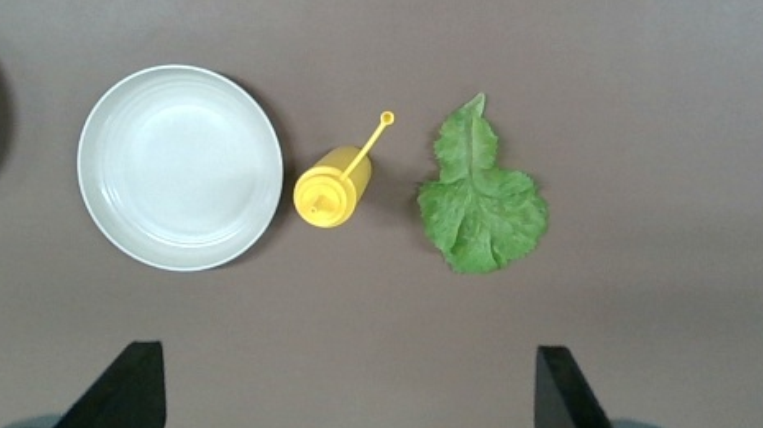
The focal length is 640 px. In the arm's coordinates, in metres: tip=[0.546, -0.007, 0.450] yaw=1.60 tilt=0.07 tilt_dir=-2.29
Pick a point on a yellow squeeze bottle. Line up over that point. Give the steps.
Yellow squeeze bottle: pixel (330, 189)
Where the gripper would land: (406, 159)
Error right in the image ≈ -0.051 m
Error up in the image ≈ -0.004 m
Image right, in the arm's axes = (cos(yaw), sin(yaw)) = (cos(1.60), sin(1.60)) = (-0.029, 1.000)
Image up, in the arm's axes = (-sin(yaw), cos(yaw)) = (-1.000, -0.029)
Move = error right × image right + error up × image up = -0.051 × (-0.029, 1.000) + (-0.004) × (-1.000, -0.029) = (0.005, -0.051) m
New position = tip + move = (0.546, -0.007) + (0.005, -0.051) = (0.551, -0.058) m
Distance to move = √(0.005² + (-0.051)²) = 0.051 m
Lined up before the move (within 0.02 m)? 0.051 ≥ 0.02, so no
